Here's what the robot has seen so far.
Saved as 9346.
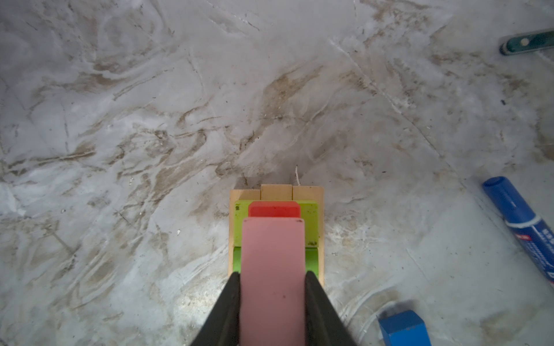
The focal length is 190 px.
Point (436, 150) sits one hundred sixty-seven millimetres from the camera.
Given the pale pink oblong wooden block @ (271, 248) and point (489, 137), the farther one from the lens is point (489, 137).
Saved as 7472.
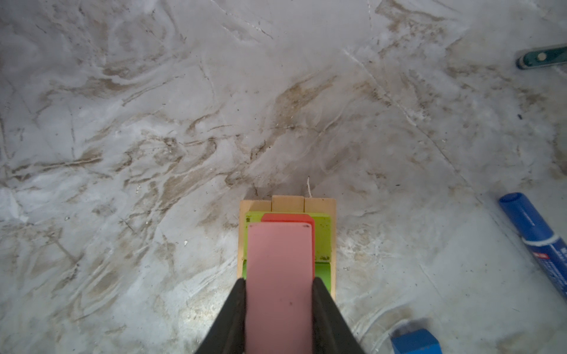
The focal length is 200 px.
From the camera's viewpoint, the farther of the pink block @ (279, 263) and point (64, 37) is point (64, 37).
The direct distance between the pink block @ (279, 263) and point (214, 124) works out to one hundred twenty-seven millimetres.
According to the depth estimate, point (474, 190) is one hundred sixty-five millimetres from the camera.
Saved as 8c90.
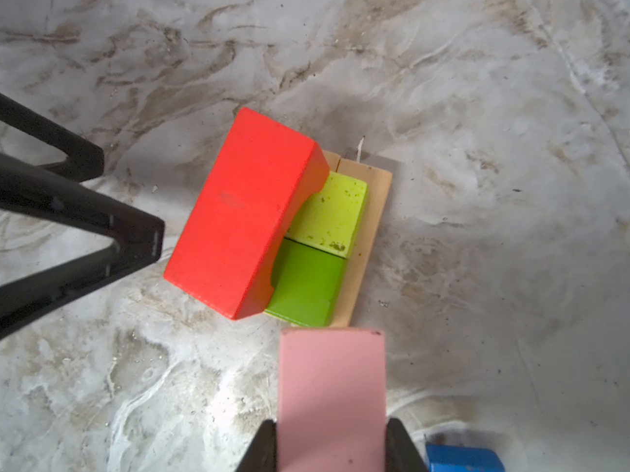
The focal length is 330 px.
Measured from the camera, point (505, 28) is one hundred fifty-four millimetres away.
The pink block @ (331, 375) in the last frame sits eighty-seven millimetres from the camera.
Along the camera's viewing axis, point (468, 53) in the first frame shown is one hundred seventy millimetres out.
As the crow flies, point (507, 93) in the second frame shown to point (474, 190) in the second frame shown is eighty-three millimetres.
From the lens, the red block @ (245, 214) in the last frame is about one hundred four millimetres away.
